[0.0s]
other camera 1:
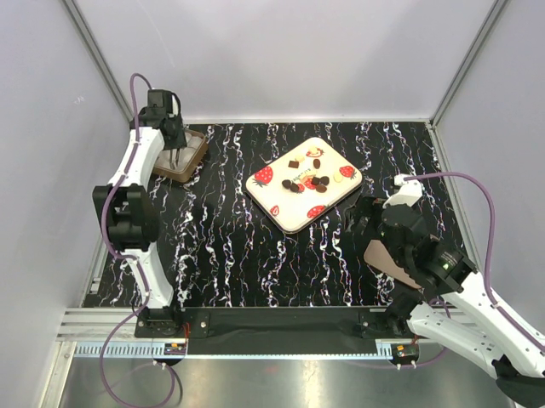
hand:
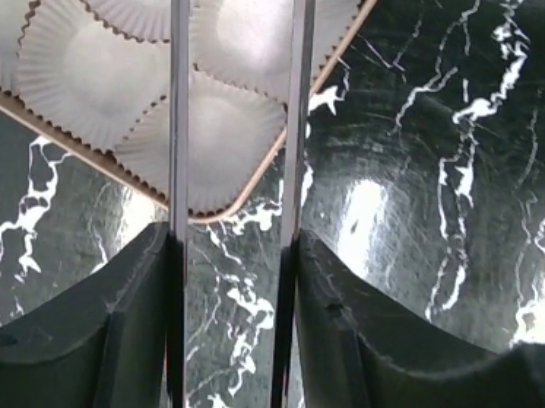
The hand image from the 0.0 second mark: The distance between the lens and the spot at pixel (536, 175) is 12 inches.
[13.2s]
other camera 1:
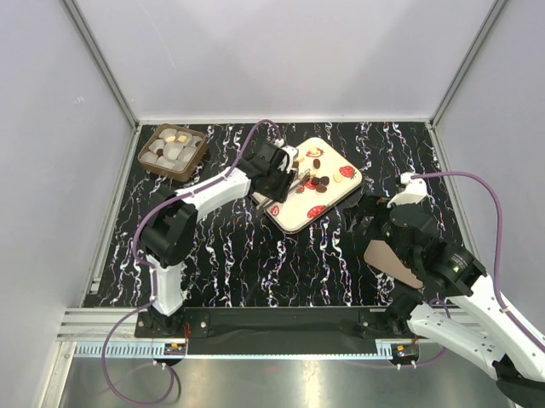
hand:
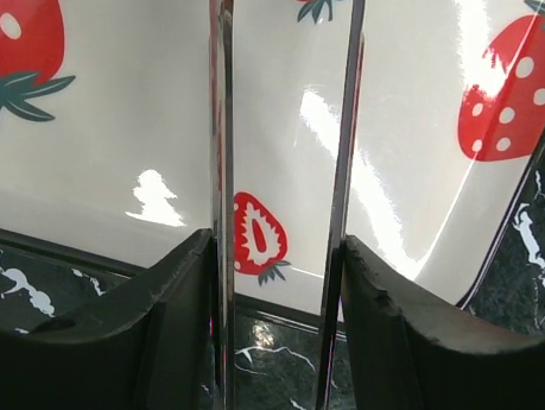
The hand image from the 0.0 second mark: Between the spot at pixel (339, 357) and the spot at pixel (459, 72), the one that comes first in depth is the spot at pixel (339, 357).
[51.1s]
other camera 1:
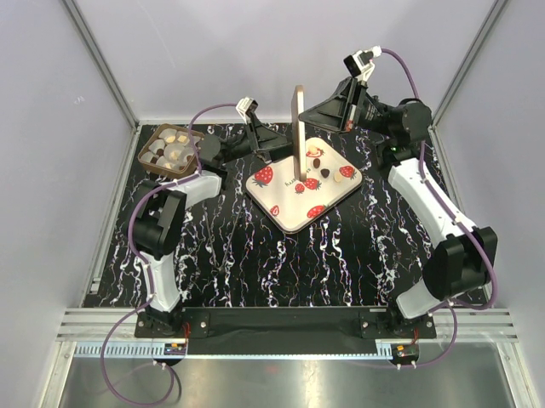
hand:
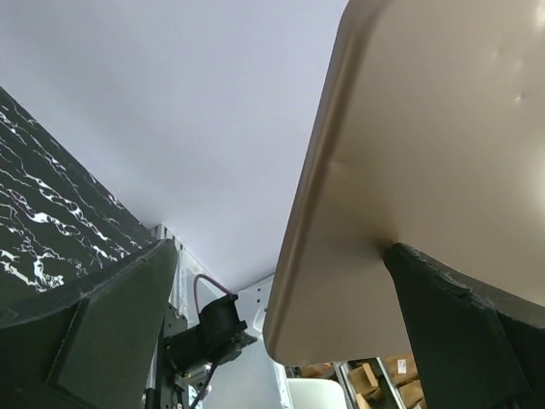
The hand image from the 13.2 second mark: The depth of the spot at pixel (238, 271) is 8 inches.
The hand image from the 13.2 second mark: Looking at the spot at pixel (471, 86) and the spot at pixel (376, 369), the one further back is the spot at pixel (471, 86).
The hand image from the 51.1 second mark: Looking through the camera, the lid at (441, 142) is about 5 inches away.
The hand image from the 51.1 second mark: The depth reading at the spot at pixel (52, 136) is 25 inches.
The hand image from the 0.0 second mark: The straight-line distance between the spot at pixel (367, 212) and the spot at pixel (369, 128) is 2 inches.
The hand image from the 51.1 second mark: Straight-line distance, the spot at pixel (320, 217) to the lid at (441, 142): 2 inches.
